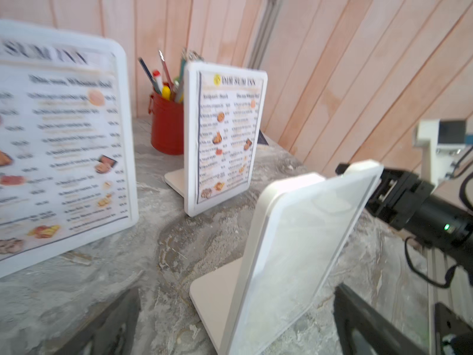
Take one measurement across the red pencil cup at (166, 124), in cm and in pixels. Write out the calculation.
Real span ≈ 10.8 cm
Opposite edges: (166, 100), (166, 153)
Span in pixels = 153 − 100 = 53 px
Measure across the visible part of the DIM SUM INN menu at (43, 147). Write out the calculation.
Real span ≈ 19.2 cm
Opposite edges: (43, 40), (43, 245)
Span in pixels = 245 − 40 = 205 px
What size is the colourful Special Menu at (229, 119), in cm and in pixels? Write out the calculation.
Real span ≈ 18.8 cm
Opposite edges: (226, 191), (231, 75)
Span in pixels = √((231 − 226)² + (191 − 75)²) = 116 px
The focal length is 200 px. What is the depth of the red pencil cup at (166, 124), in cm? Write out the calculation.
Distance = focal length × real span / span in pixels = 200 × 10.8 / 53 = 40.8 cm
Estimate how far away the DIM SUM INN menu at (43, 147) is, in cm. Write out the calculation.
Distance = focal length × real span / span in pixels = 200 × 19.2 / 205 = 18.7 cm
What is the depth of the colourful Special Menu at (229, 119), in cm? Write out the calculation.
Distance = focal length × real span / span in pixels = 200 × 18.8 / 116 = 32.4 cm
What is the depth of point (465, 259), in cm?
22.8
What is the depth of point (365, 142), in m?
0.585
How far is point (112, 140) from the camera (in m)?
0.222
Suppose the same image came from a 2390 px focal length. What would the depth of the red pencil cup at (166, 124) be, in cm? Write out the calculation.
Distance = focal length × real span / span in pixels = 2390 × 10.8 / 53 = 487.0 cm
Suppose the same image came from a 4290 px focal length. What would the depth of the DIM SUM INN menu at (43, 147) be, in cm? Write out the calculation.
Distance = focal length × real span / span in pixels = 4290 × 19.2 / 205 = 401.8 cm
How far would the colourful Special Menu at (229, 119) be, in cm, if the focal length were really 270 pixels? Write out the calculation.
Distance = focal length × real span / span in pixels = 270 × 18.8 / 116 = 43.8 cm
